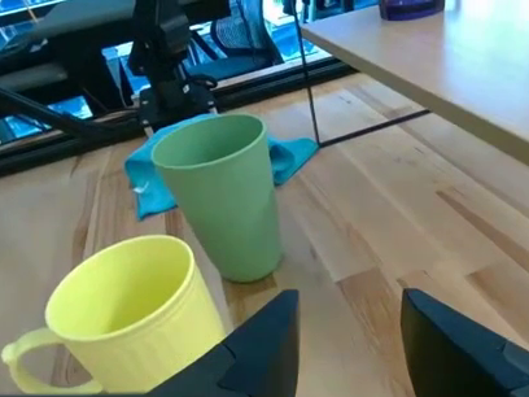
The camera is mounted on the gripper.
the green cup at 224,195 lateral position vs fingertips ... left: 3 inches
